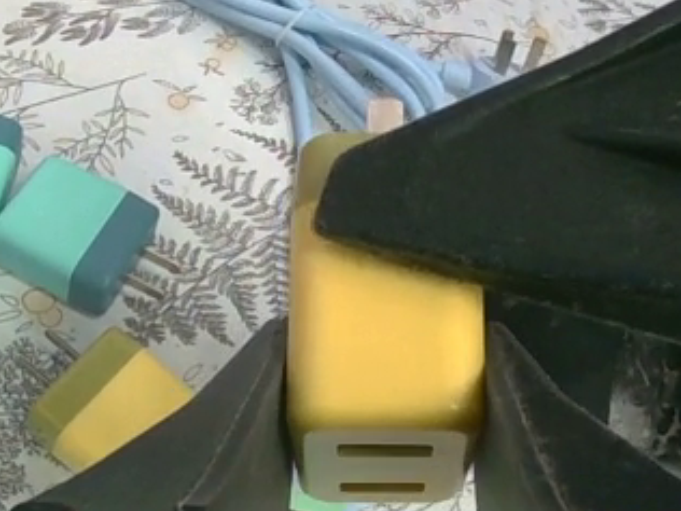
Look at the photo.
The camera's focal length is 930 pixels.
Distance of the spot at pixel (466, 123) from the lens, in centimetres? 12.2 cm
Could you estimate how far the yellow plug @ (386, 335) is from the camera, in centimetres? 12.1 cm
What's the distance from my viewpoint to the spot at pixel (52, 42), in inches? 15.4 in
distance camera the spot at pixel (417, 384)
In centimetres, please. 11.9 cm
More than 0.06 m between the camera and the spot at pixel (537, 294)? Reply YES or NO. YES
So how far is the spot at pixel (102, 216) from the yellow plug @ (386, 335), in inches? 9.1 in
